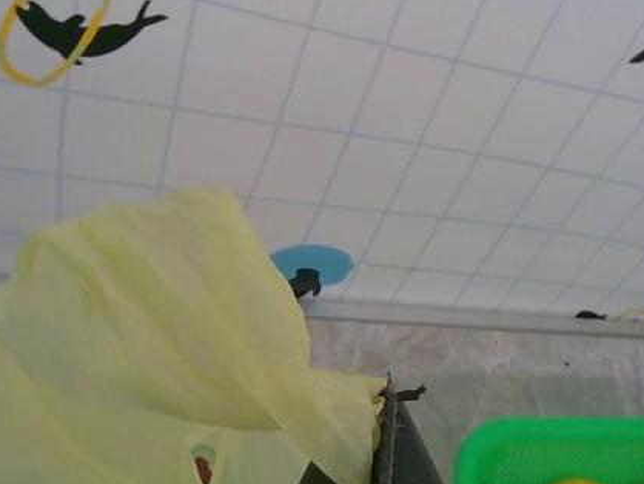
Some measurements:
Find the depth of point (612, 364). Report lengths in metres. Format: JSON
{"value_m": 0.684}
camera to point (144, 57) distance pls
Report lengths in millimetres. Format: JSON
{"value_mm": 432}
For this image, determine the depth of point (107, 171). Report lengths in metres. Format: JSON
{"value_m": 0.497}
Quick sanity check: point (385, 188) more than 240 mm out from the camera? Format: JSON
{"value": true}
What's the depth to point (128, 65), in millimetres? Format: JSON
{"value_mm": 435}
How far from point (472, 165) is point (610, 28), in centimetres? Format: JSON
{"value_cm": 16.3}
